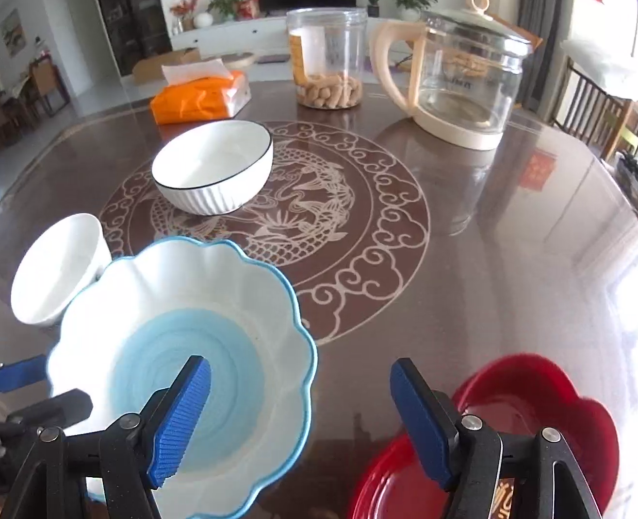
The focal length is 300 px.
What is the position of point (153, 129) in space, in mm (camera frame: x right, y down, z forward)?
(-272, -224, 416)

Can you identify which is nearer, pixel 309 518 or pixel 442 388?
pixel 309 518

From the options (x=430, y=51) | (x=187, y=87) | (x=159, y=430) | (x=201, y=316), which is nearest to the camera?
(x=159, y=430)

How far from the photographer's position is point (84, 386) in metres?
0.145

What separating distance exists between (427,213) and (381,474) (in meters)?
0.233

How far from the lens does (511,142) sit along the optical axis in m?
0.386

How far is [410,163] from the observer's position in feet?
1.075

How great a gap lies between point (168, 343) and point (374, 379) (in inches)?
5.68

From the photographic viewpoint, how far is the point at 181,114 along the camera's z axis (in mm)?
397

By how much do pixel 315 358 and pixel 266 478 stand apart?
2.48 inches

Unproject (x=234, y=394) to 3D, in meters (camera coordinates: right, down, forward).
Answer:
(-0.052, 0.083, 0.167)

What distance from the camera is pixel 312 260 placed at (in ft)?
0.795

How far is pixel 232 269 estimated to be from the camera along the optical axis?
18.5 cm

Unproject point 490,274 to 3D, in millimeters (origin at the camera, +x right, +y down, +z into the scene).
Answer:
(152, 10, 234)

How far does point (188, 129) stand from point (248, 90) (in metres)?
0.119

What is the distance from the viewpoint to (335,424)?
16.6cm

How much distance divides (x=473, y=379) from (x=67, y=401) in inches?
8.32

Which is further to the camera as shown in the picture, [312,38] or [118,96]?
[118,96]

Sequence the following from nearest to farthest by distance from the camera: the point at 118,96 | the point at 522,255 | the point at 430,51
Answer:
the point at 522,255 < the point at 430,51 < the point at 118,96

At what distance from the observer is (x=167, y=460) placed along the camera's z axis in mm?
63

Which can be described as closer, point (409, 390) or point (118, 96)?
point (409, 390)

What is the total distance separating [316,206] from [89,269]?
204 millimetres

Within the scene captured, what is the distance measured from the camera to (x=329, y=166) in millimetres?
321
